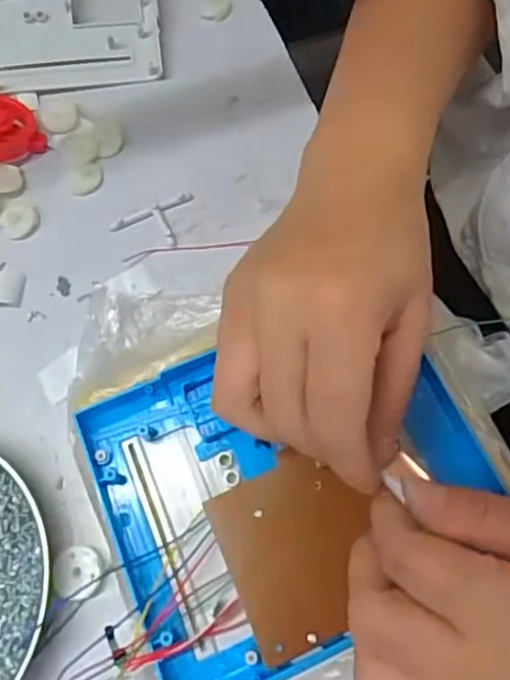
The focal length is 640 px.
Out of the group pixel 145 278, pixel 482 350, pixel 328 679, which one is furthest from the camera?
pixel 145 278

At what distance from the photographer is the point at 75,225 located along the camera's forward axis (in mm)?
374

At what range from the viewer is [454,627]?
0.753ft

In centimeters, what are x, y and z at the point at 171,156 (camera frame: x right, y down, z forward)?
(-5.3, -11.6, 38.5)

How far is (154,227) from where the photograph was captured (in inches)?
14.65

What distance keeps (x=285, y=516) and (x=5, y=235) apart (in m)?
0.228

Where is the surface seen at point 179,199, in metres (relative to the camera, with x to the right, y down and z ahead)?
(-0.046, -0.086, 0.377)

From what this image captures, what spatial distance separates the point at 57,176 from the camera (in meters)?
0.382

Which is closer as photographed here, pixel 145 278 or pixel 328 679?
pixel 328 679

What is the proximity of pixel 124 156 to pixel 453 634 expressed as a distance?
0.987 feet

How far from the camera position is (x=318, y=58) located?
1.030 metres

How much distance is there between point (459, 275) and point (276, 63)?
184 millimetres

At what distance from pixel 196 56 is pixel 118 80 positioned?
0.056 m

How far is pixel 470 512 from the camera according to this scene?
0.787ft

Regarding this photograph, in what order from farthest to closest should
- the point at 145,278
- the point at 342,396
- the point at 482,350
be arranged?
the point at 145,278 > the point at 482,350 > the point at 342,396

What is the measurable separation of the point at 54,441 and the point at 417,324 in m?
0.199

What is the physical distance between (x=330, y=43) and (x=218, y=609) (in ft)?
3.187

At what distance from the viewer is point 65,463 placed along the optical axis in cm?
33.7

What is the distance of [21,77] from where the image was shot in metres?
0.395

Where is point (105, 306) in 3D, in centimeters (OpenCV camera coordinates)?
(-8.1, -2.0, 34.1)

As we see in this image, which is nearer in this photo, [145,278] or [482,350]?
[482,350]

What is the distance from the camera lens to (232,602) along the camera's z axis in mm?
284

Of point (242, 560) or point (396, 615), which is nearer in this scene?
point (396, 615)
